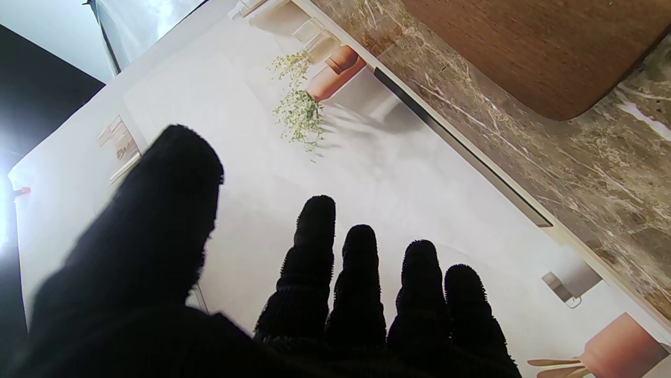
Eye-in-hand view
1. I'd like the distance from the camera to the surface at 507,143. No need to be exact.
376 millimeters
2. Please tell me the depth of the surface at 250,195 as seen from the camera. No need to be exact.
722 millimeters
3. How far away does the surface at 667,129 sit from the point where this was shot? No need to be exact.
186 millimeters
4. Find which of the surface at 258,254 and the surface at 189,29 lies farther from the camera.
the surface at 189,29
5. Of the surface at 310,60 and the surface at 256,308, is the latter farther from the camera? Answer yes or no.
no
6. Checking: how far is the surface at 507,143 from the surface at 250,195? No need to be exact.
565 millimeters
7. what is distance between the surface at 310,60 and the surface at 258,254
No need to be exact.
525 millimeters
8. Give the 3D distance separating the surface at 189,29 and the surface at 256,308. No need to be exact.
961 millimeters
